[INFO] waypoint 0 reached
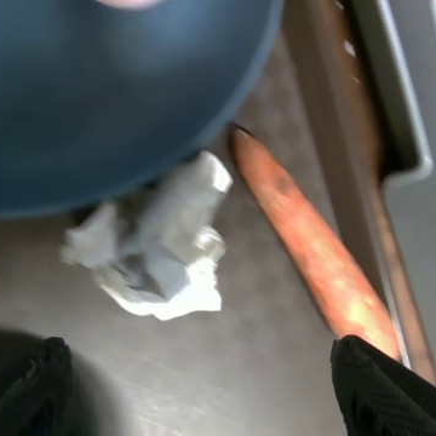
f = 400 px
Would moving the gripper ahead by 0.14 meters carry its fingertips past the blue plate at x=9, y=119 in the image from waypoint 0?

yep

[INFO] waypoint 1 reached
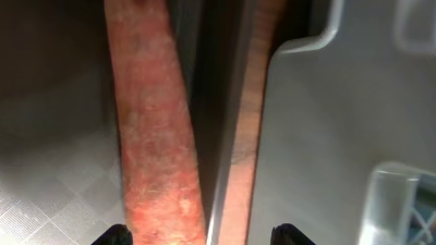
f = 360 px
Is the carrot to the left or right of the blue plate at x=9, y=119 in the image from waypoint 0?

right

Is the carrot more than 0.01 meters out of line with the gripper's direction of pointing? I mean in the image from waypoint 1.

yep

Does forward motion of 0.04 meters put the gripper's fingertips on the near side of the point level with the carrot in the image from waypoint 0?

yep

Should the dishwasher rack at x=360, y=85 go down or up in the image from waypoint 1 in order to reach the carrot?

down

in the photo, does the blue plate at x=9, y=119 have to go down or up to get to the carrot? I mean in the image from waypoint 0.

down

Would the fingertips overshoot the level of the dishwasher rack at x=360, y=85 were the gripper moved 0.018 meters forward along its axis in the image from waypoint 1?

nope

